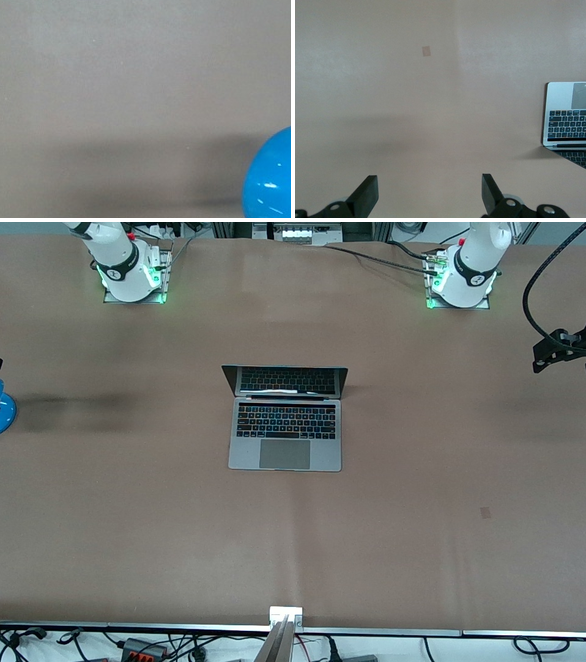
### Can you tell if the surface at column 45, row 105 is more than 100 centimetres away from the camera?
No.

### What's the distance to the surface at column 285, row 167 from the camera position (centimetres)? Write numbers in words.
Thirty-six centimetres.

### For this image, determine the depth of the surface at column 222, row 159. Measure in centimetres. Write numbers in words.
Fifty-eight centimetres.

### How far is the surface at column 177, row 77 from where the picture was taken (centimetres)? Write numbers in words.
Fifty-six centimetres.

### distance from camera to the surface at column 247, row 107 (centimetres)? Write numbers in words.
Fifty-eight centimetres.

